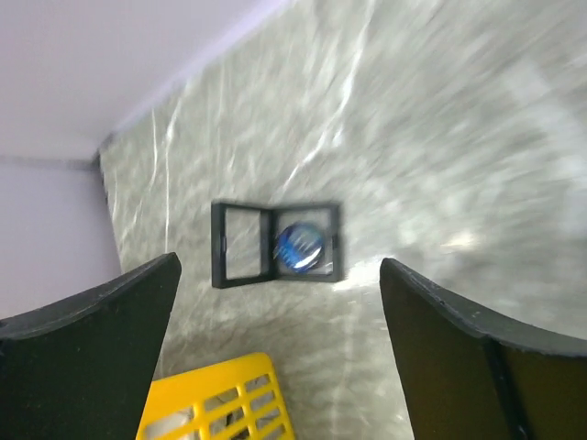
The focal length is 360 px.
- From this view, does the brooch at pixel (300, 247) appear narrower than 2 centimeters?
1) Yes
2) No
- 2
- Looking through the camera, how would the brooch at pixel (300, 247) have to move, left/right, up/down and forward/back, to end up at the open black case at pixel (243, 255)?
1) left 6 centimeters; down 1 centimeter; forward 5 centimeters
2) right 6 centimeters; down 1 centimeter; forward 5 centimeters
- 1
